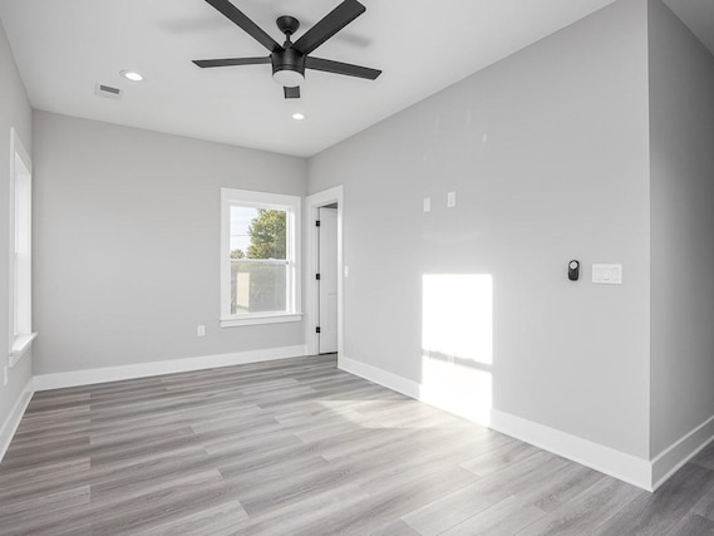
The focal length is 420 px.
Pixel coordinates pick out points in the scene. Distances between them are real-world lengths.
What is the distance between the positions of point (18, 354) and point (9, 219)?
1001mm

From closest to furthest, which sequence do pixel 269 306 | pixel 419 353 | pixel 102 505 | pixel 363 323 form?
pixel 102 505 → pixel 419 353 → pixel 363 323 → pixel 269 306

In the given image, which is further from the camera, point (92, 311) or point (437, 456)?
point (92, 311)

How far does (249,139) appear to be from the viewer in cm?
497

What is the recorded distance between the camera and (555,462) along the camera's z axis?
256cm

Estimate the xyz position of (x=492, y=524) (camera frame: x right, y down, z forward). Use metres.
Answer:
(0.64, 1.20, 1.97)

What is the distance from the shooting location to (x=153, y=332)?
4685mm

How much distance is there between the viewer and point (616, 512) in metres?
2.04

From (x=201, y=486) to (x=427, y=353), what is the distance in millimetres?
2114

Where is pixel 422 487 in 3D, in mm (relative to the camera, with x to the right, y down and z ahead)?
(358, 1203, 2299)

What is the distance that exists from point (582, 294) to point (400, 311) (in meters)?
1.82

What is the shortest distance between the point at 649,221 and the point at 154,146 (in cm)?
468

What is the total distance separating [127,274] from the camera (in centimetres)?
455

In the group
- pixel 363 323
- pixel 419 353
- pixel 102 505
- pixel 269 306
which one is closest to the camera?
pixel 102 505

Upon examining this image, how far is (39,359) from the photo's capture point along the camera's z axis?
4.11m

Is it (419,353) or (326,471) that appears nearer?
(326,471)

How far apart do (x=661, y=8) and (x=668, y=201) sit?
110cm

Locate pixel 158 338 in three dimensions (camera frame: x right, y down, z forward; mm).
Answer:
(-2210, 784, 4716)

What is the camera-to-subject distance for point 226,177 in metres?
5.14

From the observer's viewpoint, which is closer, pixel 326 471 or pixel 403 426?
pixel 326 471

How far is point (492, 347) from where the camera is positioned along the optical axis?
123 inches

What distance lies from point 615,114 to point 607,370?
1.49 m

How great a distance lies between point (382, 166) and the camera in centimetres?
433
